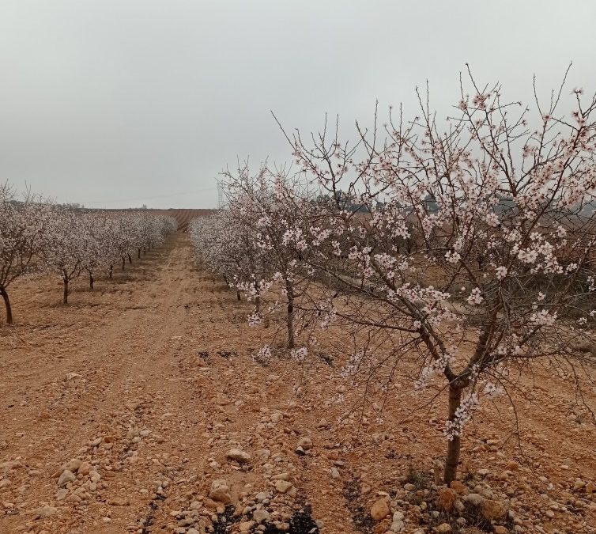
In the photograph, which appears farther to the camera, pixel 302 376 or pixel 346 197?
pixel 302 376

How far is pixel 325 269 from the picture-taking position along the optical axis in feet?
16.2

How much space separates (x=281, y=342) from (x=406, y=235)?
8968 mm

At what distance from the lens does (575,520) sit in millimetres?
4848

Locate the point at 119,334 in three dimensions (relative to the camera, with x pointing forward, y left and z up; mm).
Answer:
(14617, 6655, -2509)

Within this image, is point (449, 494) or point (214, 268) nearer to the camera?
point (449, 494)

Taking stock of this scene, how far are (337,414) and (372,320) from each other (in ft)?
11.2

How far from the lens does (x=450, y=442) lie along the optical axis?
5344 millimetres

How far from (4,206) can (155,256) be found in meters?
24.8

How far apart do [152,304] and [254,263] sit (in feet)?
22.6

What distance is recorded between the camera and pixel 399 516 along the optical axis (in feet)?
16.0

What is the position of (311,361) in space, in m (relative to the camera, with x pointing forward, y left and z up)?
(11.27, -0.40, -2.71)

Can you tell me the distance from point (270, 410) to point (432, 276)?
4.47 m

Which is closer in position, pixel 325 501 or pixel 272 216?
pixel 325 501

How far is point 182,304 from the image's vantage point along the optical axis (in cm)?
2066

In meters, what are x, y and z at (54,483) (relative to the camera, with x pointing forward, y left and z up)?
(5.78, 3.59, -3.20)

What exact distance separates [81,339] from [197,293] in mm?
10667

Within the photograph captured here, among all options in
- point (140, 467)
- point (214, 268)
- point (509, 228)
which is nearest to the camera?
point (509, 228)

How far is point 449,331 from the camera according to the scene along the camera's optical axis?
557 centimetres

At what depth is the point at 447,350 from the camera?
464 cm

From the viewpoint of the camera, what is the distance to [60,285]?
24703 millimetres

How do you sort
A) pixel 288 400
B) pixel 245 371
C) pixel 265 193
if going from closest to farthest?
pixel 288 400 < pixel 245 371 < pixel 265 193

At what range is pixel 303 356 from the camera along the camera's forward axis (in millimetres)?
5492
